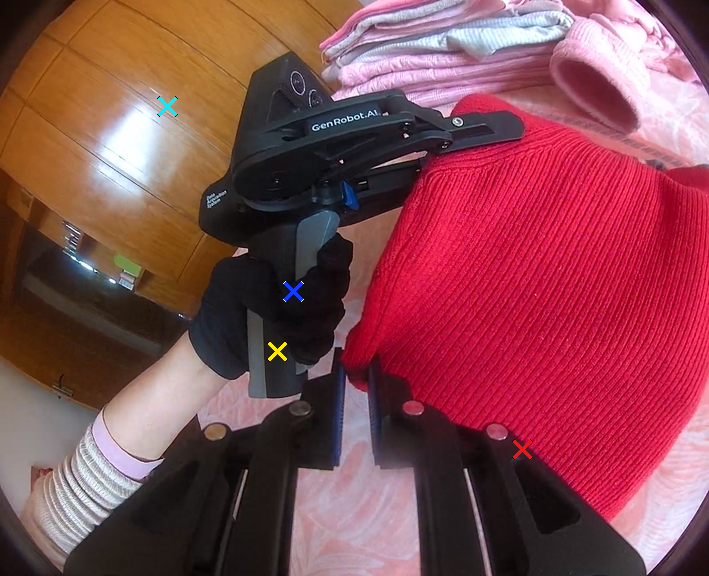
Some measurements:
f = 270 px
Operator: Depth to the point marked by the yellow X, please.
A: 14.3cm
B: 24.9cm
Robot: A
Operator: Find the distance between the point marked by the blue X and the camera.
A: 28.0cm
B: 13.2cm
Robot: B
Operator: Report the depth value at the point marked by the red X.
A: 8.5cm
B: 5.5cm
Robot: B
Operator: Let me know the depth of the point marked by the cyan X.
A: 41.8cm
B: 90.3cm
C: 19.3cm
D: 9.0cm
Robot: B
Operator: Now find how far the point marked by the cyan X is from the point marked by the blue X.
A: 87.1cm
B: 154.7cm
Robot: B
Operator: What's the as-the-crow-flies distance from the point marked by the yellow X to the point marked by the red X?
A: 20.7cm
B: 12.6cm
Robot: B
